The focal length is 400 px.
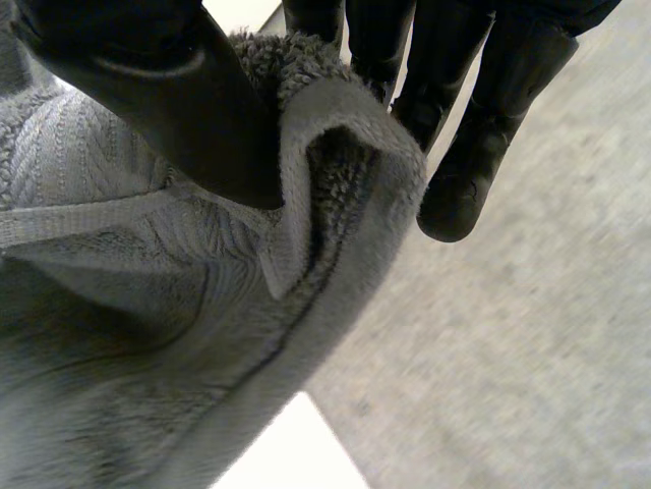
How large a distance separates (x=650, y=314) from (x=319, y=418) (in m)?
0.497

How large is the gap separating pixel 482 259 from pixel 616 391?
9.13 inches

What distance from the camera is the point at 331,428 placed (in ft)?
2.218

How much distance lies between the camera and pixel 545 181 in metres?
0.582

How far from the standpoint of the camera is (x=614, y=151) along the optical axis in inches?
21.44

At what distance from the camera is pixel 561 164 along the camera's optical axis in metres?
0.575

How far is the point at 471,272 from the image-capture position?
24.09 inches

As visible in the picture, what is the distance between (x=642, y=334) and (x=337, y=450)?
456 millimetres

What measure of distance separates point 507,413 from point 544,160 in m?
0.368

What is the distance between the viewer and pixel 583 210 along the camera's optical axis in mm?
551

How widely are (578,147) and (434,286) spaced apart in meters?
0.287

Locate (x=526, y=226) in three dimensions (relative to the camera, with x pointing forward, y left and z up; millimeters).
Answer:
(584, -299, 21)

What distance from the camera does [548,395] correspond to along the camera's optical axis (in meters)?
0.533

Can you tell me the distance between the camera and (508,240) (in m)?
0.593

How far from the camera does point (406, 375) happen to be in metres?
0.637

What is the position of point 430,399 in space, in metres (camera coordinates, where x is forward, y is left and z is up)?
(0.609, -0.166, -0.242)

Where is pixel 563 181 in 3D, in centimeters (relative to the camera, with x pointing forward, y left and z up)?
(57.1, -34.6, 8.5)

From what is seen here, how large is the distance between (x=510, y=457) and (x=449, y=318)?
203mm
